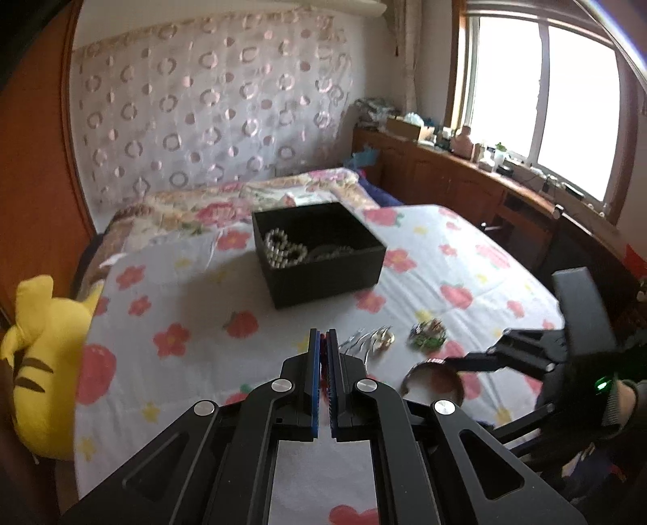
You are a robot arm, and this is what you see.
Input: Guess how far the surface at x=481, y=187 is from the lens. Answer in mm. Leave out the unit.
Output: 1157
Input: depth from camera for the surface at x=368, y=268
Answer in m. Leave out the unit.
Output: 0.272
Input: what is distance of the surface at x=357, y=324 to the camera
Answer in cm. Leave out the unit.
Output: 25.1
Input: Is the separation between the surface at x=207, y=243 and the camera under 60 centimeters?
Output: yes
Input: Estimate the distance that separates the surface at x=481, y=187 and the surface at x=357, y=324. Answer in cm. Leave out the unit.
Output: 137.2
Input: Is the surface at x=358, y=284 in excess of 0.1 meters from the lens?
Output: yes
